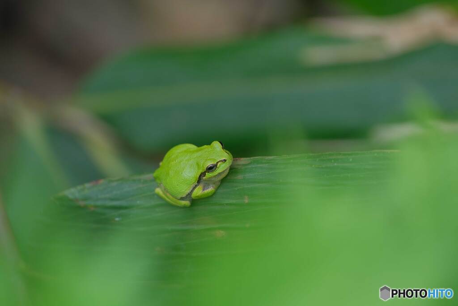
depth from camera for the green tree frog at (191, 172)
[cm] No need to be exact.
It's about 23 centimeters away.
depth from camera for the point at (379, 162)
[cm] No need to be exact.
It's about 15 centimeters away.
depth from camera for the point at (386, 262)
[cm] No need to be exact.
It's about 13 centimeters away.
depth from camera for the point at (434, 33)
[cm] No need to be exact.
It's about 34 centimeters away.
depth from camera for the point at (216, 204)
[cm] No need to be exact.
It's about 18 centimeters away.
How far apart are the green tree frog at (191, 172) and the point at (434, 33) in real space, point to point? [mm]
About 178 millimeters.
